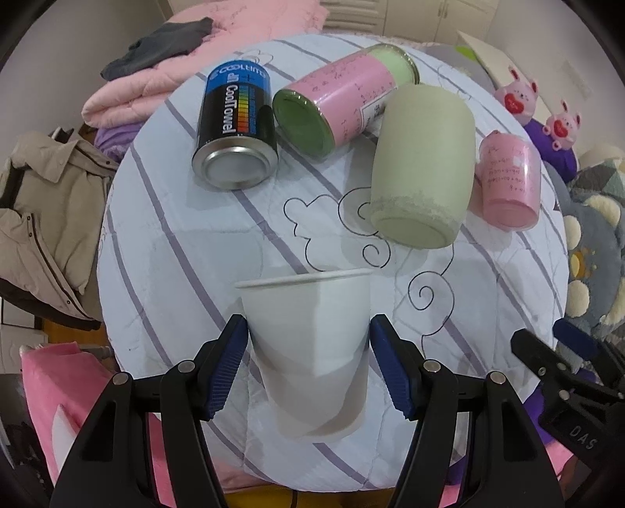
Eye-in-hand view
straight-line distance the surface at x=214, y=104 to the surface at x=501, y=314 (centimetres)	27.9
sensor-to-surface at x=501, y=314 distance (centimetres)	14.8
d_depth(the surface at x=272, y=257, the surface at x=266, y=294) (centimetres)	7.2
